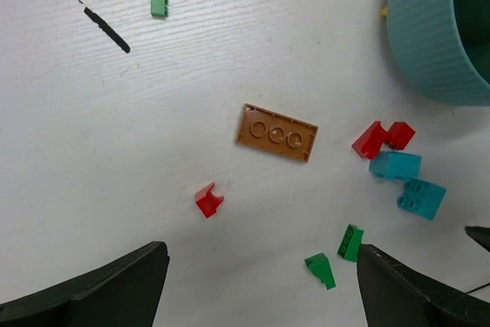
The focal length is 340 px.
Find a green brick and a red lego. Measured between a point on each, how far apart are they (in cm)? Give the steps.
Green brick: pixel (347, 250), depth ≈ 32.1 cm
Red lego: pixel (207, 202), depth ≈ 26.7 cm
Gap in the image plane ≈ 12.8 cm
Depth gap = 32.1 - 26.7 = 5.4 cm
Straight-line distance = sqrt(gap in the image plane^2 + depth gap^2) = sqrt(12.8^2 + 5.4^2) = 13.9 cm
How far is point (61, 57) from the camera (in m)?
0.244
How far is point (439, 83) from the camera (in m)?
0.252
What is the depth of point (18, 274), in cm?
27.5
